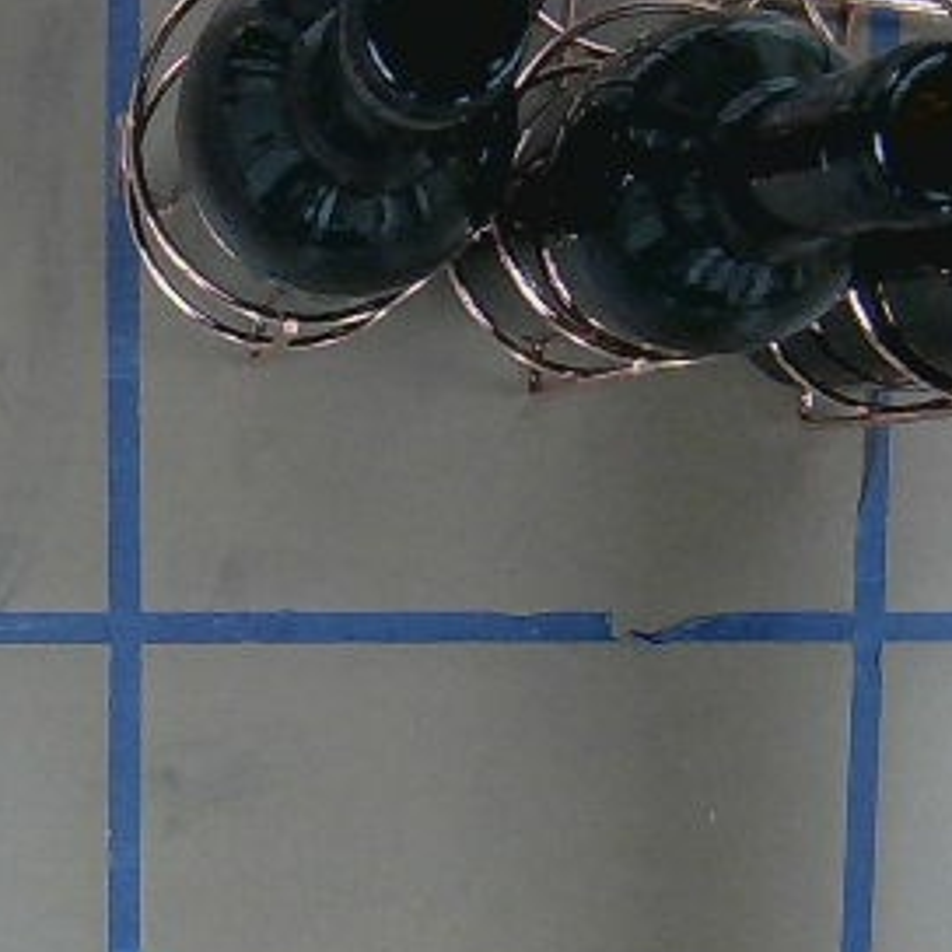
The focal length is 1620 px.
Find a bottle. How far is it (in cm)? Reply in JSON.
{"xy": [705, 190], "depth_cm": 32.3}
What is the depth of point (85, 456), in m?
0.494
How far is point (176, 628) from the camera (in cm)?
50.1
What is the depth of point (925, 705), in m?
0.523
